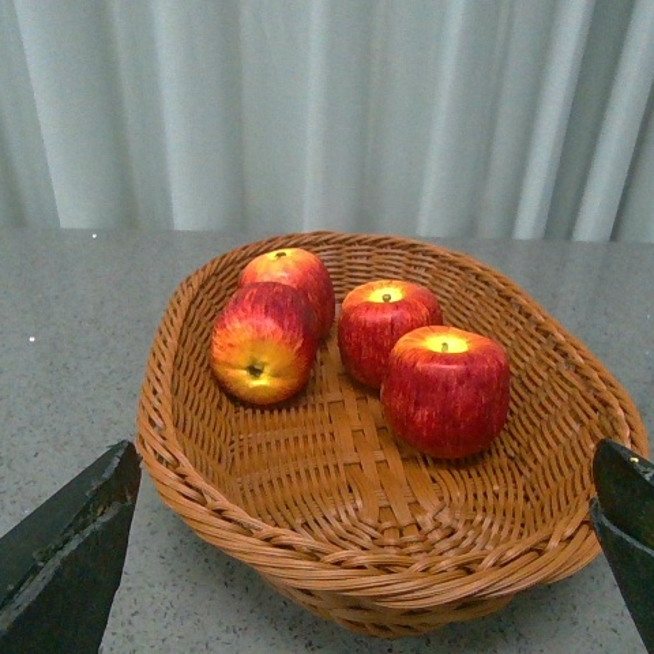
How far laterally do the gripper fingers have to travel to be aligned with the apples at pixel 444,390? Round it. Seen from the wrist camera, the apples at pixel 444,390 is offset from the fingertips by 6cm right.
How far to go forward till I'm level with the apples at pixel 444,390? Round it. Looking down the gripper's axis, the fingertips are behind the apples at pixel 444,390 by 15cm.
